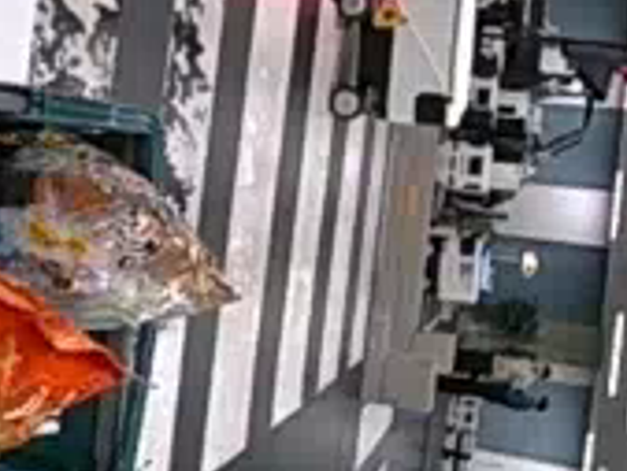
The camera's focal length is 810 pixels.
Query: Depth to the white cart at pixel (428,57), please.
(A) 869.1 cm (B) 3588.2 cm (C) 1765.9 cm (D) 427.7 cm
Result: D
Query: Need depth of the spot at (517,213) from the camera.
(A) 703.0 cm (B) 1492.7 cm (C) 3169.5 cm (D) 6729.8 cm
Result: B
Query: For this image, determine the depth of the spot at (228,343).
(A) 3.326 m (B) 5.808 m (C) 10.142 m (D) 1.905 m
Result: A
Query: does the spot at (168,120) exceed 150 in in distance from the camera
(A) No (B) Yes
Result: A
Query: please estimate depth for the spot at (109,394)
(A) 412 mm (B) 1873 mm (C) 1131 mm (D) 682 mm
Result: A
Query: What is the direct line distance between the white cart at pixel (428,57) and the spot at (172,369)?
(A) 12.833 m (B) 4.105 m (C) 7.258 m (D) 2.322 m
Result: D
